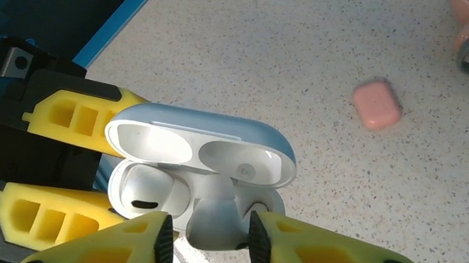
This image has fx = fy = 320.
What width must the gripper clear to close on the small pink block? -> around 4.6 cm
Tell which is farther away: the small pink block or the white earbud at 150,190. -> the small pink block
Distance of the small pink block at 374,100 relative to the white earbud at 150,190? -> around 37.3 cm
